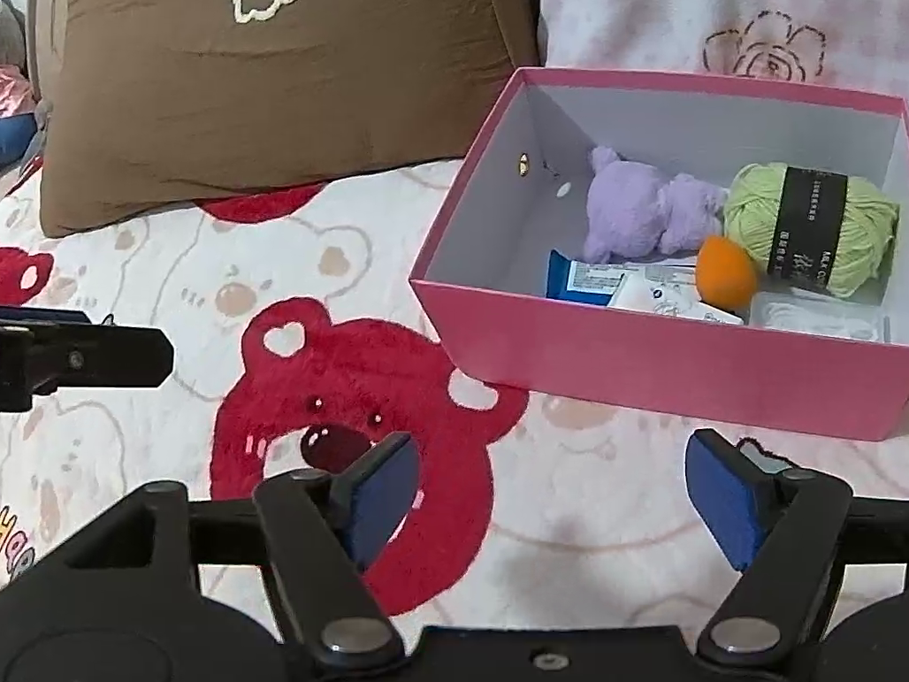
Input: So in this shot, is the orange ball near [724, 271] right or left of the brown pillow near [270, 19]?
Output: right
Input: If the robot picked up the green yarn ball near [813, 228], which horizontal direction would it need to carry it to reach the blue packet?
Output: left
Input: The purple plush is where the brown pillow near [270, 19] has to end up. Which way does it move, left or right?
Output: right
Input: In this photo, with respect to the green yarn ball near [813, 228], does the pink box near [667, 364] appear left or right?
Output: left
